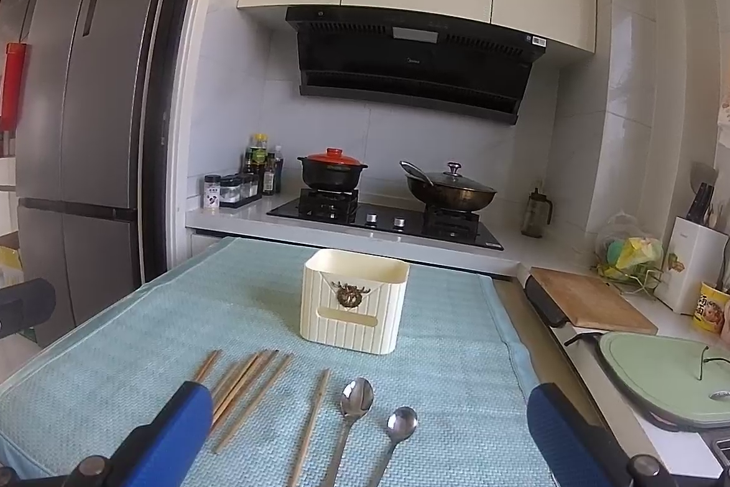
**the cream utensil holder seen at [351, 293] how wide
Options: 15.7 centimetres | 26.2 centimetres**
15.7 centimetres

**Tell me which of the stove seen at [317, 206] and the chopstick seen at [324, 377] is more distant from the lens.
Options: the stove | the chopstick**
the stove

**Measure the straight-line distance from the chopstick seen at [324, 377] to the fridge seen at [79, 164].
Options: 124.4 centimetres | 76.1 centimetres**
124.4 centimetres

